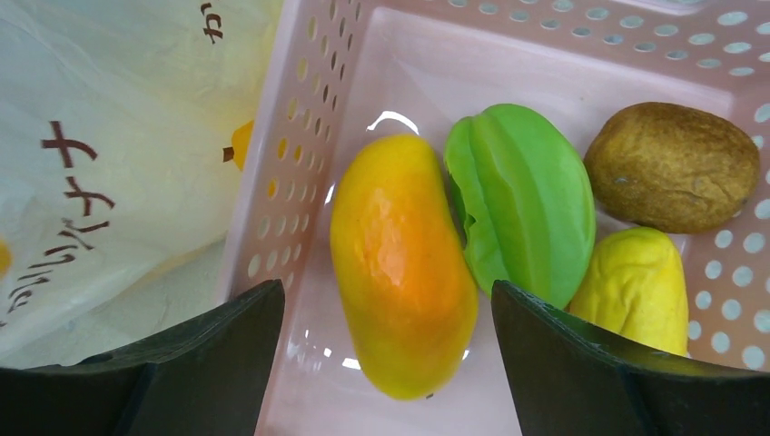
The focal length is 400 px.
Operator: With col = int(2 * x / width), which index would the plastic bag seen at (x=151, y=203) get, column 0 or column 1?
Robot: column 0
Operator: If the left and right halves of the photo were swapped, would the part of the plastic bag seen at (x=151, y=203) end up in the left half?
Robot: no
